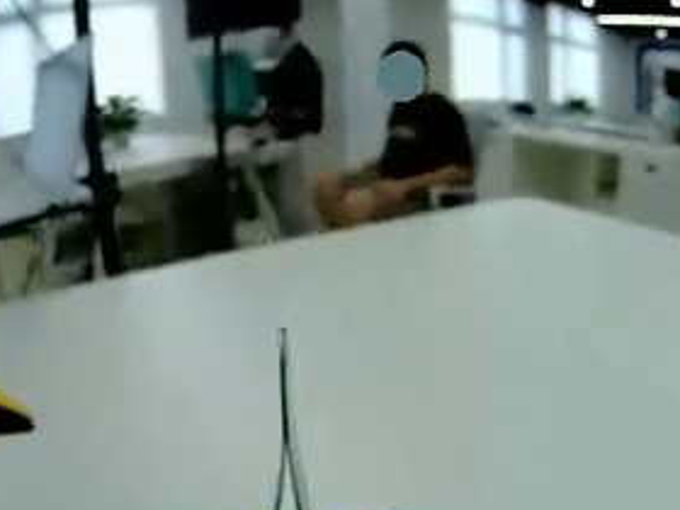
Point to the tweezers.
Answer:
[285,426]

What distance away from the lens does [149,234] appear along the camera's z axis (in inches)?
102.76

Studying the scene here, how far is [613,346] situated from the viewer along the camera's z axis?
487mm

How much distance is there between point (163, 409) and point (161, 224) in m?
2.401

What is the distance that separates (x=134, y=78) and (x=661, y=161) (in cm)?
376.0

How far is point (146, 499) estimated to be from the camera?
294 millimetres

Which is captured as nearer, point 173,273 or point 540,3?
point 173,273

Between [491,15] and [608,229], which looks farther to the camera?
[491,15]

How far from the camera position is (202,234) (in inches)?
107.60

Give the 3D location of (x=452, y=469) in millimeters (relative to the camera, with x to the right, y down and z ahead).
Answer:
(81, 147, 328)

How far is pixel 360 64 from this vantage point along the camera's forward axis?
3.884 meters

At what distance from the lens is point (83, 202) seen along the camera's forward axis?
69.6 cm

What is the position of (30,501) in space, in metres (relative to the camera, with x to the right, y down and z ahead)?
(-0.207, 0.168, 0.274)

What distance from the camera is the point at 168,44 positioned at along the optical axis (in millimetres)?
3860

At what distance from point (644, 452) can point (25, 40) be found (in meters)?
4.362

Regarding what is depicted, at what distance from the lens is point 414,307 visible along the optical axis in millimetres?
591

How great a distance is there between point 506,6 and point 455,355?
19.178 ft
